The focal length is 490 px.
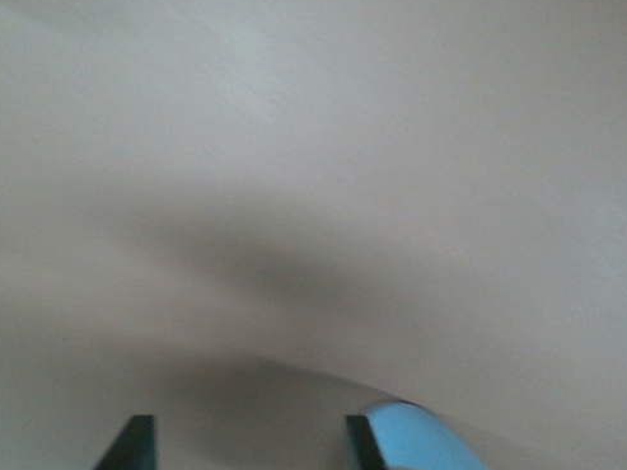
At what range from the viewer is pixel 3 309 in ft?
0.927

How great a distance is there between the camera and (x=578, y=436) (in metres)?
0.338

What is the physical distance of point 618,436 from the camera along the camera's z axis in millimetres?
341

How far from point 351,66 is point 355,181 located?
0.209 ft

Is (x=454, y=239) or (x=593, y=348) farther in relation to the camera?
(x=593, y=348)

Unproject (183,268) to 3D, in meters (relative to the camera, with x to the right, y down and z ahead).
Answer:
(-0.078, 0.020, 0.290)

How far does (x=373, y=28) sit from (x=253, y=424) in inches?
9.83

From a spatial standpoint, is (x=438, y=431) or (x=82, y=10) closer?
(x=82, y=10)

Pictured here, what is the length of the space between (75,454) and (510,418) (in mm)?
286

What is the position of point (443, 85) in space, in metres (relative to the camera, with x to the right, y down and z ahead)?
(0.073, -0.084, 0.286)

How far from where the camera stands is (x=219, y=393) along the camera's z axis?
306 mm

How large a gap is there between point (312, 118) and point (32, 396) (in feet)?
0.799

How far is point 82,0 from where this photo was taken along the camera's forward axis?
25.8 centimetres

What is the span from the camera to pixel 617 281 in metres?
0.319

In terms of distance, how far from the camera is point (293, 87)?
278 millimetres

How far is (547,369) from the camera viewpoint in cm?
32.6

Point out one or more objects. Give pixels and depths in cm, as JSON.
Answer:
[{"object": "cup", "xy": [429, 450], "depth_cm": 27.3}]

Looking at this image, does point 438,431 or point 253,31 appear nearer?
point 253,31
